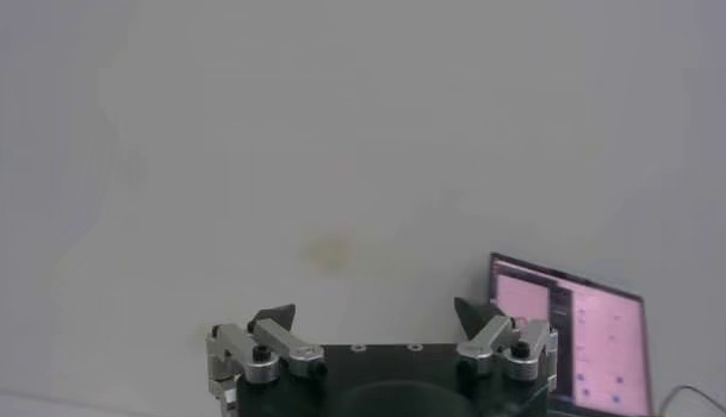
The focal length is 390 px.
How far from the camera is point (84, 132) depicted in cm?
62.6

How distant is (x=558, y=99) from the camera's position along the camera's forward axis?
2.630 feet

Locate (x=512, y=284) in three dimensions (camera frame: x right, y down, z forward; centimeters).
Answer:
(26.8, 13.6, 70.5)

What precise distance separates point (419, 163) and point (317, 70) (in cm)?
24.8

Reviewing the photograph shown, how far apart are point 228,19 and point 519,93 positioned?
1.856 feet

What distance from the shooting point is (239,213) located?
0.660m

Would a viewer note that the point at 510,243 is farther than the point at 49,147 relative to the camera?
Yes

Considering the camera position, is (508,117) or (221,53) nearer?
(221,53)

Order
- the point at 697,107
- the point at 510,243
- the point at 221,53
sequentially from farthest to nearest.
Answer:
the point at 697,107
the point at 510,243
the point at 221,53

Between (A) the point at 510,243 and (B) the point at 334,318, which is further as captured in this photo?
(A) the point at 510,243

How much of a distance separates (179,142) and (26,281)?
310 millimetres

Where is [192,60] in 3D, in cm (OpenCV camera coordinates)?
(-29.3, -25.4, 67.3)

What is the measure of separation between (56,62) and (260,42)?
32.5cm

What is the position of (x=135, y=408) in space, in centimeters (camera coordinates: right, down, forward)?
(-35.5, 31.1, 59.4)

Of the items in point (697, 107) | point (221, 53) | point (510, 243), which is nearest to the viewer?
point (221, 53)

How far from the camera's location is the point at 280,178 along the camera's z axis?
679 millimetres

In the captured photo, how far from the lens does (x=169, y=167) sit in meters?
0.647

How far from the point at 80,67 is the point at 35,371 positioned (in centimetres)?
48.0

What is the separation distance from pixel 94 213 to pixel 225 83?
300 mm

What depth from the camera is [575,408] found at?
0.656 metres

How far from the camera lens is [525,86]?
0.789 m

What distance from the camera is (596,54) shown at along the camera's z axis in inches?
32.55

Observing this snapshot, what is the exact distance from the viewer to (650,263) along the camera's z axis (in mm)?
819
